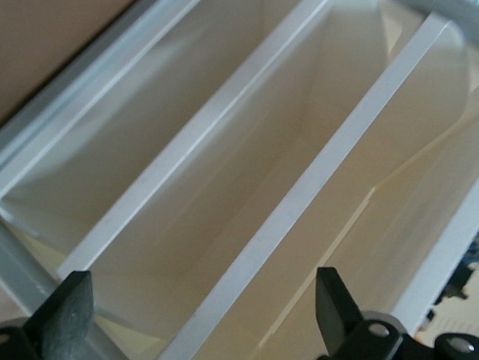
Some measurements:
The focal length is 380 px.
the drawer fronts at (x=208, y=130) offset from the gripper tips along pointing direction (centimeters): 4
